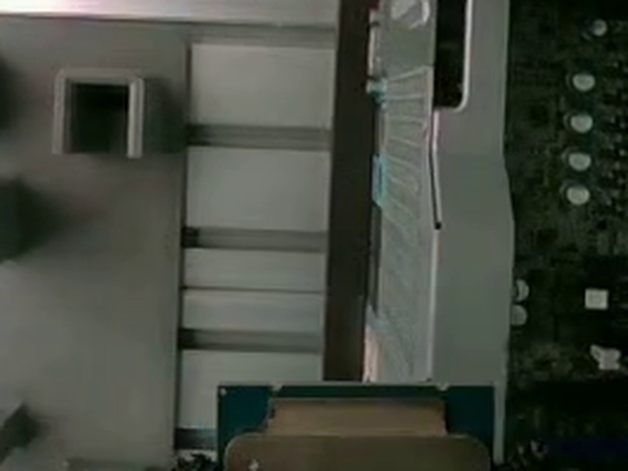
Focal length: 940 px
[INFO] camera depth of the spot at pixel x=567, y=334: 0.354 metres.
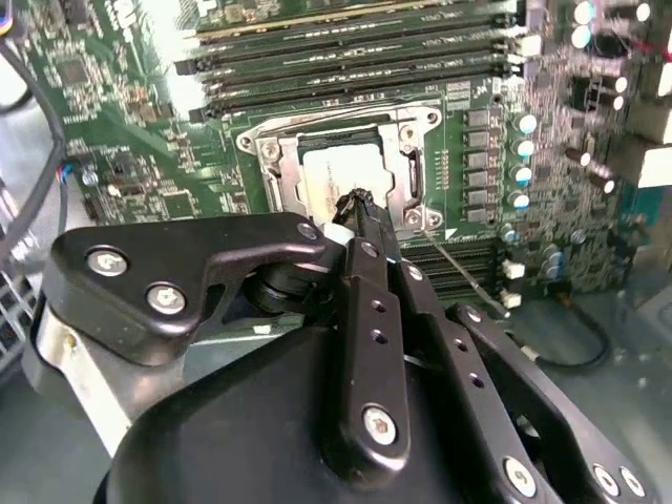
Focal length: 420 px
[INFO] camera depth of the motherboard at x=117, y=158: 0.218 metres.
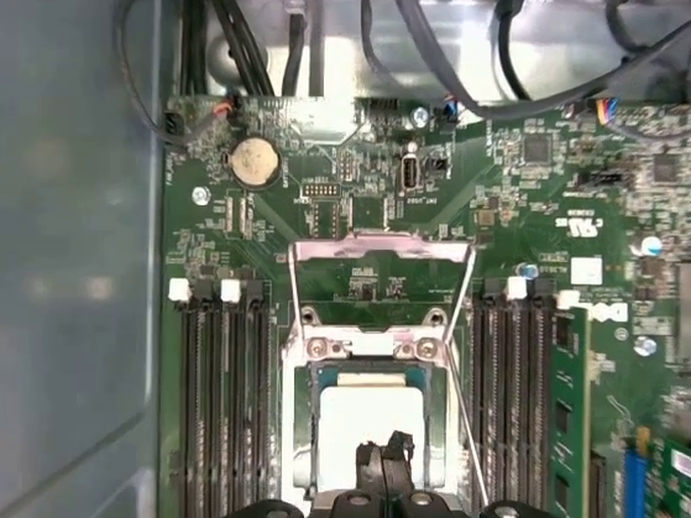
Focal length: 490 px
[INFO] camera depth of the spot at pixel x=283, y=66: 0.232 metres.
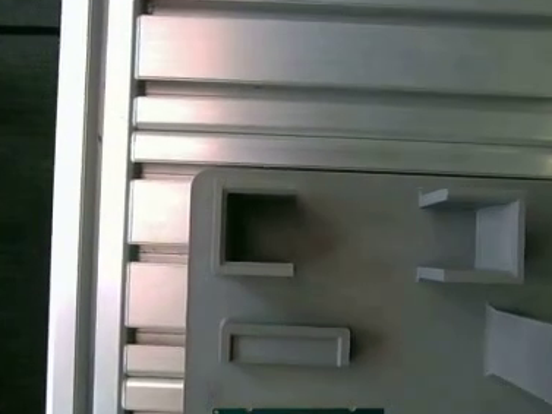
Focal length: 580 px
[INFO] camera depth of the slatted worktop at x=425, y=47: 0.286 metres.
